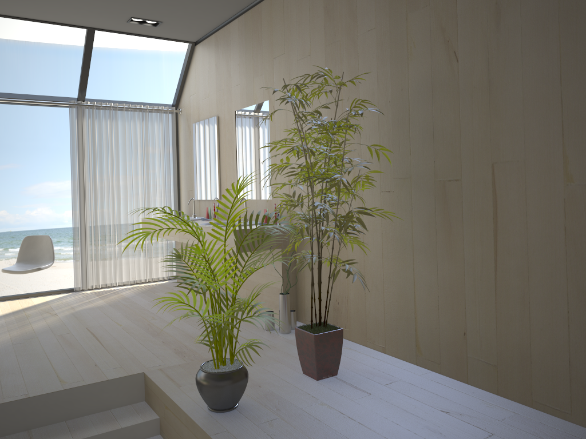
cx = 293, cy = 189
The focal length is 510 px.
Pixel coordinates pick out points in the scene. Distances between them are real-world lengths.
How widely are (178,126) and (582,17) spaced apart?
15.9ft

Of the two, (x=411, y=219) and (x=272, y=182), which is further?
(x=272, y=182)

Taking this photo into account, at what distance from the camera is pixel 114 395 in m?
2.92

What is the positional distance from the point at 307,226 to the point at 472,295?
0.95 metres

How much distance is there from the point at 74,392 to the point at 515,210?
2.53 metres

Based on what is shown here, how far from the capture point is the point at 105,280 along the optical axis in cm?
565

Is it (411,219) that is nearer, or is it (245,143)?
(411,219)

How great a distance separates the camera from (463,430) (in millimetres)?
2185

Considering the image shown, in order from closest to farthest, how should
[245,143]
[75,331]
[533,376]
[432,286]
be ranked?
[533,376] → [432,286] → [75,331] → [245,143]

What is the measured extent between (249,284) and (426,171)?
2.16 meters

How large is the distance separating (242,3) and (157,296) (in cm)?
301

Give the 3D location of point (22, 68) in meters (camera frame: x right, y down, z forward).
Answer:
(-7.70, -3.45, 14.43)

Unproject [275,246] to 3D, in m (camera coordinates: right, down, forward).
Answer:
(-0.14, 0.45, 3.98)

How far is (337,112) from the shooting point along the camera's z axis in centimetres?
358

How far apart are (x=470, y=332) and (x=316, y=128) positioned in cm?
135

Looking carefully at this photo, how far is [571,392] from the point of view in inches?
87.9

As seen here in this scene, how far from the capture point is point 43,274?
47.9 ft

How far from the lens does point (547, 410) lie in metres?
2.33

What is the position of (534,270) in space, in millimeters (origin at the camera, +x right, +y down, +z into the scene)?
(1128, 378, 2363)

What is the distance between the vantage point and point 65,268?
14.8 metres

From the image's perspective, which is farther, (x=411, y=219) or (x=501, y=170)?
(x=411, y=219)

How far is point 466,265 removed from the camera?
8.81 feet

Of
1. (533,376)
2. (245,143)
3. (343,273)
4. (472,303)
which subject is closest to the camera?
(533,376)
